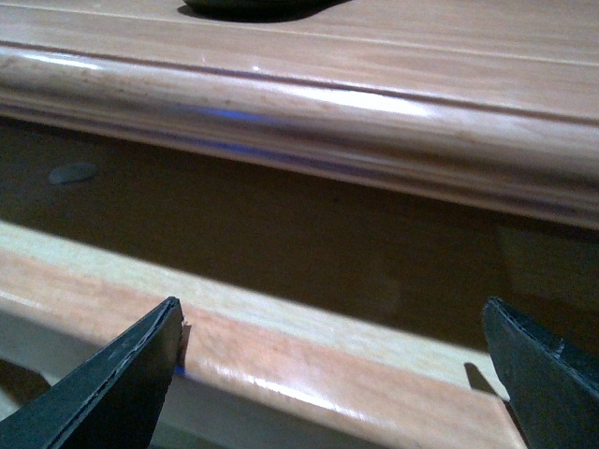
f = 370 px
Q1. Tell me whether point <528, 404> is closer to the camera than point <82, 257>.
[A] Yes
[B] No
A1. [A]

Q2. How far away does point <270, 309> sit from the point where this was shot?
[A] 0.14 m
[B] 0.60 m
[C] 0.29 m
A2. [A]

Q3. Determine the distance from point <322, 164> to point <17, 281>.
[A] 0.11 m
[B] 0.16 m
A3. [A]

